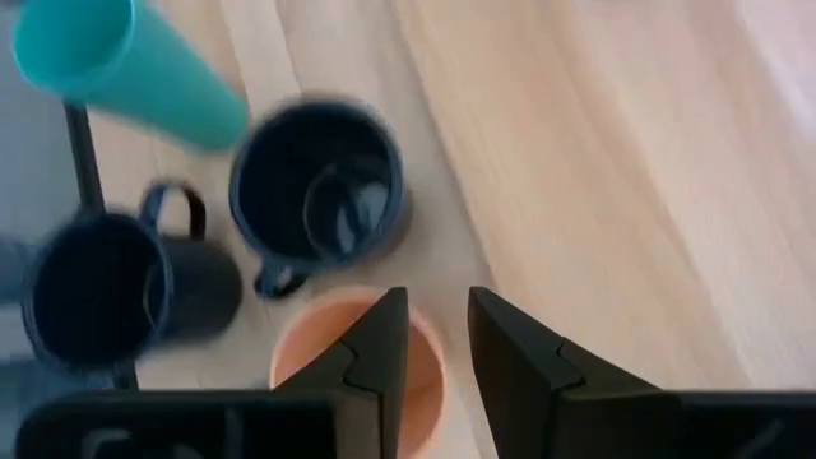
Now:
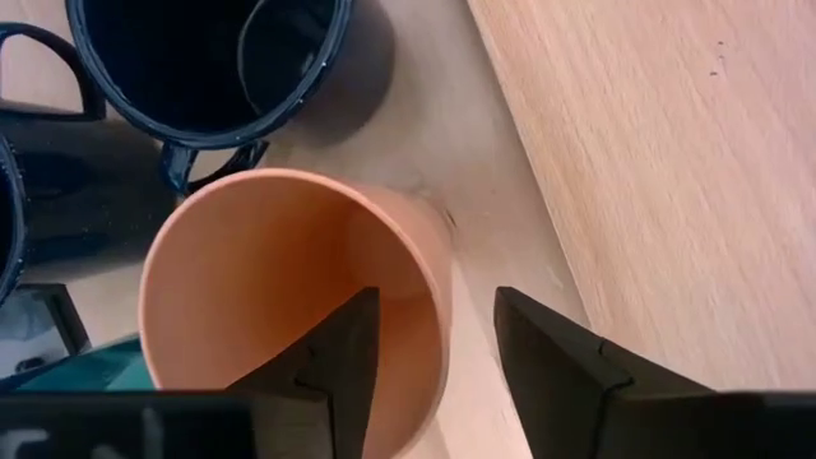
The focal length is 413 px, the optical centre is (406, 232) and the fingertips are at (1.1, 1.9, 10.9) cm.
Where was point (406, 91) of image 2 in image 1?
[418, 236]
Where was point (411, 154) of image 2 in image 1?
[419, 278]
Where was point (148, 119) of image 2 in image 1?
[263, 244]
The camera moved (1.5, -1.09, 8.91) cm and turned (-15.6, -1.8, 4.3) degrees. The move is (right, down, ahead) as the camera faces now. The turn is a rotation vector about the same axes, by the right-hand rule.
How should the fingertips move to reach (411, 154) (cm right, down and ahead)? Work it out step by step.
Same point in image 1: (419, 278)
Lens distortion: small, but the point shifts too little to triangulate reliably
Depth ~ 21.0 cm
Right of the camera = (x - centre x) * depth / focal length = (411 - 406) * 21.0 / 413 = 0.3 cm
Down from the camera = (y - centre y) * depth / focal length = (154 - 232) * 21.0 / 413 = -4.0 cm
From the fingertips = (right, down, depth) - fingertips = (0.3, -4.0, 21.0) - (1.1, 1.9, 10.9) = (-0.8, -5.9, 10.1) cm
Between the fingers? no
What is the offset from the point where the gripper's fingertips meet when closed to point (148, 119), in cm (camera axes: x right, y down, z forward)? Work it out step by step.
Same point in image 1: (263, 244)
Lens distortion: small
With the camera's turn undone = (263, 244) rotated by (15.6, 1.8, -4.3) degrees = (271, 141)
Disparity in x = 271 - 148 = 123 px
Pixels from centre = 271 - 406 = -135 px
Depth = (focal length * move right - pixels from centre * move ahead) / disparity = (413 * 1.5 - (-135) * 8.91) / 123 = (619.5 - (-1202.85)) / 123 = 1822.35 / 123 = 14.8 cm
Right of the camera = (x - centre x) * depth / focal length = (148 - 406) * 14.8 / 413 = -9.2 cm
Down from the camera = (y - centre y) * depth / focal length = (119 - 232) * 14.8 / 413 = -4.0 cm
From the fingertips = (right, down, depth) - fingertips = (-9.2, -4.0, 14.8) - (1.1, 1.9, 10.9) = (-10.3, -5.9, 3.9) cm
Between the fingers? no
